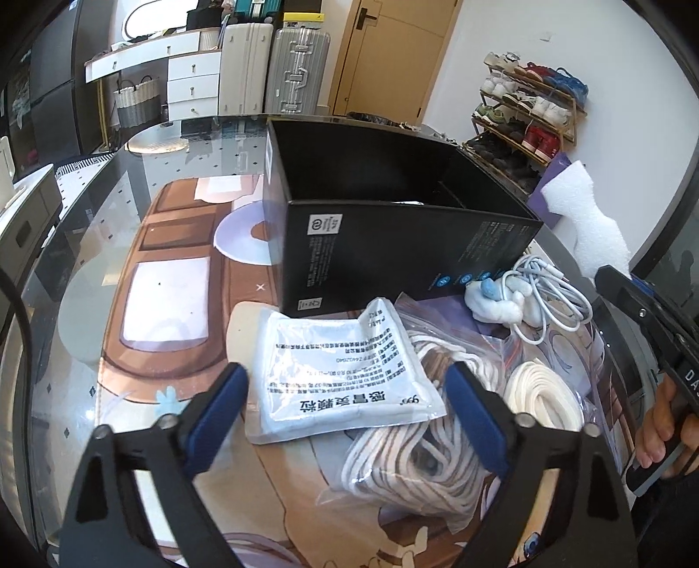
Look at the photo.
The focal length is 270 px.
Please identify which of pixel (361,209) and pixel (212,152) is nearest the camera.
pixel (361,209)
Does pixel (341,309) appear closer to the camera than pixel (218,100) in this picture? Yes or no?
yes
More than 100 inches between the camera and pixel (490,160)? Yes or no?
no
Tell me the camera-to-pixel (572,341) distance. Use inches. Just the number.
7.5
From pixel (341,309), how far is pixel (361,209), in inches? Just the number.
2.7
